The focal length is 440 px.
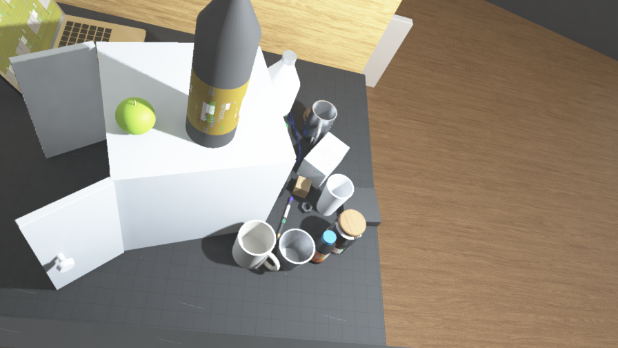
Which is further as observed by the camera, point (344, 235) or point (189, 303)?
point (344, 235)

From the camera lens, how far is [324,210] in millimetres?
1089

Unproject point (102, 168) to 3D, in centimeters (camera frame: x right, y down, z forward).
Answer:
(-47.4, -1.3, 100.4)

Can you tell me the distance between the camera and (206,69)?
0.609 metres

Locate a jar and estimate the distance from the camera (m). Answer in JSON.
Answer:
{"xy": [347, 229], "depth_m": 0.974}

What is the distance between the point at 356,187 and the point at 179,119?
535mm

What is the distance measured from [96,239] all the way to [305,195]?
494 mm

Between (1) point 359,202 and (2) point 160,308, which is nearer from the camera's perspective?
(2) point 160,308

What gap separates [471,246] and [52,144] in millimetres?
1999

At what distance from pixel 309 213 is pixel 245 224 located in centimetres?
21.2

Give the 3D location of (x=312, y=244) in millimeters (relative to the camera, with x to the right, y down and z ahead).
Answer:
(8, 157, 973)

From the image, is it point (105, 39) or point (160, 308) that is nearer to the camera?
point (160, 308)

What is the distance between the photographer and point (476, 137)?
2744 mm

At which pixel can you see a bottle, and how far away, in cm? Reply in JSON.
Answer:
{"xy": [323, 246], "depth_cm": 96.9}

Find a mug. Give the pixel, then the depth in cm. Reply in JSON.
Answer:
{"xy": [318, 124], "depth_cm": 114.9}

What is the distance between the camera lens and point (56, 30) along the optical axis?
1139 mm

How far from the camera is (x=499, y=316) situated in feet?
6.979

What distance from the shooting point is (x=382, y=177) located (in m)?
2.354

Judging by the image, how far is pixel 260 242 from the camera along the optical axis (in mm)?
1021

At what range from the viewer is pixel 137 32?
4.012ft
